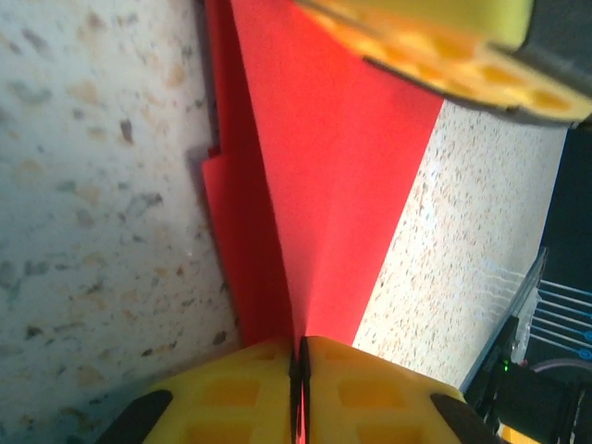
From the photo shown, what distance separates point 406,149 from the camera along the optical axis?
12.4 cm

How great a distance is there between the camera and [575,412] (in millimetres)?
319

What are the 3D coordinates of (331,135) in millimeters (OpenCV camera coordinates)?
(9, -22, 92)

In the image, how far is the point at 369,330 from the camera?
0.462ft

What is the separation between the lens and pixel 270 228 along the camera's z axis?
8.3 cm

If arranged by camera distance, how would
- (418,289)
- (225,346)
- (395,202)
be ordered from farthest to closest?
(418,289) → (395,202) → (225,346)

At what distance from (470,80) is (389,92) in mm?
36

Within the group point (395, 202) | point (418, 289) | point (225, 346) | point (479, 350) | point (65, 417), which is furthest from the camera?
point (479, 350)

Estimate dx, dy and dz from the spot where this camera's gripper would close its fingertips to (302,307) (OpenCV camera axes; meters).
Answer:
(0.000, -0.011, 0.004)

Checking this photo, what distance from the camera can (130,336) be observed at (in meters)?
0.064

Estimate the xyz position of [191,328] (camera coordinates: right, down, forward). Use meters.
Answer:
(-0.022, 0.022, 0.074)

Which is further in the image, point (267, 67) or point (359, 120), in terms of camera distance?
point (359, 120)

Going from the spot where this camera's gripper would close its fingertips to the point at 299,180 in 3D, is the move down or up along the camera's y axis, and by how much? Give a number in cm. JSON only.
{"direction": "up", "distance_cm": 4.4}

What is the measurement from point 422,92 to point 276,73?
6.5 centimetres

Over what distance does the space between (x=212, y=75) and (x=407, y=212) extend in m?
0.100

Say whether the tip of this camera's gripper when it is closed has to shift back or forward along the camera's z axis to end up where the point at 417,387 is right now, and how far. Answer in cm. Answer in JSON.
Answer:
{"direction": "back", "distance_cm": 2.9}

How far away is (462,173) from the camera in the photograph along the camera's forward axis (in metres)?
0.183

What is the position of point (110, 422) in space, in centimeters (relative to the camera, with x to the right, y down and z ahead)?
(-3.4, 3.7, 6.5)

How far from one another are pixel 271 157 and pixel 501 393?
39.1 cm

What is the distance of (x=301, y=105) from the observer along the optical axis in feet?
0.265

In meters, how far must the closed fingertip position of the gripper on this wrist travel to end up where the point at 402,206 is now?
0.068

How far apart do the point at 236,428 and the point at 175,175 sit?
1.70 inches

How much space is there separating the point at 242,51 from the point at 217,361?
61 millimetres

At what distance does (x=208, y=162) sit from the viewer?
6.7cm

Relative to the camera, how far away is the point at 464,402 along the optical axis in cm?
6.0

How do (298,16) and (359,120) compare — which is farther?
(359,120)
